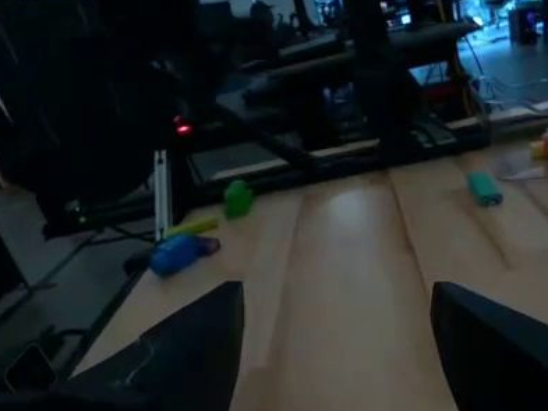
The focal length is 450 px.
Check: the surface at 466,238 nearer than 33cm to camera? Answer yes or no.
No
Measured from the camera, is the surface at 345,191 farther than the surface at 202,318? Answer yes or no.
Yes
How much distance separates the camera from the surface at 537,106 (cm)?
75cm
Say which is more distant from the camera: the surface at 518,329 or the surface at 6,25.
The surface at 6,25
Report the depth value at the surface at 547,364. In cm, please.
6cm
